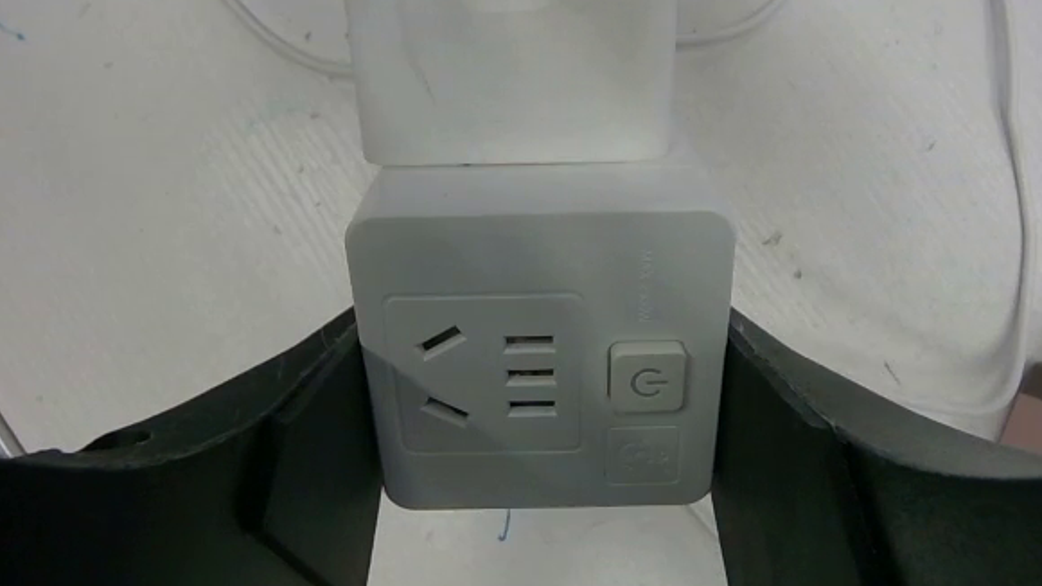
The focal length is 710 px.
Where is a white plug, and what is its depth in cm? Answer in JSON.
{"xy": [545, 304], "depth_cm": 10.7}
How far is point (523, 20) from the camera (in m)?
0.109
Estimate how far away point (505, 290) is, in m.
0.106
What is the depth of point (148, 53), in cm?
26.2
